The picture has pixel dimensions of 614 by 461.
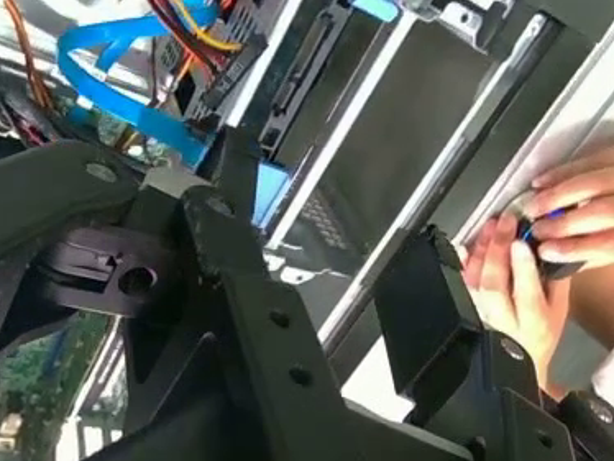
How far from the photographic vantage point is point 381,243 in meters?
0.274

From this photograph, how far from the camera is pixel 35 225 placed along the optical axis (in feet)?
0.277

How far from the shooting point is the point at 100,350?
1.210 ft

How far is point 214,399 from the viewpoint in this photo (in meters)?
0.078

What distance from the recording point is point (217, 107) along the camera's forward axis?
251mm

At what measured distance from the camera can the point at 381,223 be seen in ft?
0.929

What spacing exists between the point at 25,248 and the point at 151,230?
0.093ft

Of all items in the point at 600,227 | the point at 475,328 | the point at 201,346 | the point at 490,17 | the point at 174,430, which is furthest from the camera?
the point at 600,227

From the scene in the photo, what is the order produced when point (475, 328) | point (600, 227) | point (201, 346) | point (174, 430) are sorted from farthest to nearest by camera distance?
1. point (600, 227)
2. point (475, 328)
3. point (201, 346)
4. point (174, 430)

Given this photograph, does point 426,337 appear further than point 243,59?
No

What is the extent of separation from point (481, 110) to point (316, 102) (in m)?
0.063

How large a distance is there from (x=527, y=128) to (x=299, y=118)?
3.46 inches

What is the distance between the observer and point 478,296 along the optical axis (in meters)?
0.524

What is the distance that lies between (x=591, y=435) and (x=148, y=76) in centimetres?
31.7

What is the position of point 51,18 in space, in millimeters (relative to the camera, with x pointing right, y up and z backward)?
(-134, 111, -339)

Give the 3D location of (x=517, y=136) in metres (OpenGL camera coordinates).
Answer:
(0.081, 0.036, -0.254)

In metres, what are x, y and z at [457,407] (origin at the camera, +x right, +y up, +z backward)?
(0.025, -0.030, -0.110)

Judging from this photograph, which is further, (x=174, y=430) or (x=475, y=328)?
(x=475, y=328)

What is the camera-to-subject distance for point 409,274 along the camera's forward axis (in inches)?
5.92

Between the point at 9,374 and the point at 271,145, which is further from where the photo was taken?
the point at 9,374

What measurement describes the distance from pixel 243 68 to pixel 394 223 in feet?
0.288

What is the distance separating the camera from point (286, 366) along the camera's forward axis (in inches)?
3.09

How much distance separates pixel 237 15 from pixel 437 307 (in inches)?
6.94
